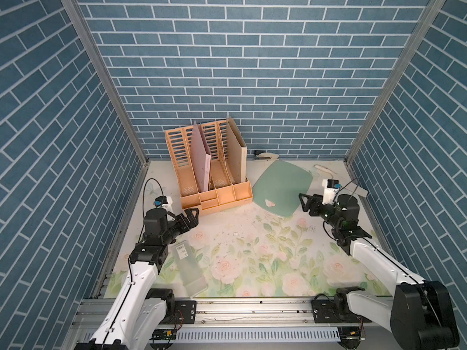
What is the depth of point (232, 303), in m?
0.781
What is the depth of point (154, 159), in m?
1.268
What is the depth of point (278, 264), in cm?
86.2
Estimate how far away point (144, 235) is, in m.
0.606
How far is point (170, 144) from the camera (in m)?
1.023
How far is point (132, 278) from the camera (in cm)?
50.5
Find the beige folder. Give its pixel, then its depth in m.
(237, 160), 0.974 m
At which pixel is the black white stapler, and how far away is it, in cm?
(268, 156), 123.7 cm
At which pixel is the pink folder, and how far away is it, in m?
(201, 169), 0.922 m
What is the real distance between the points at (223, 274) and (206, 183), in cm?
37.9
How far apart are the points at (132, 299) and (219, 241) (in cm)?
47.8
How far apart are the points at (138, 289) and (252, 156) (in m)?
0.910
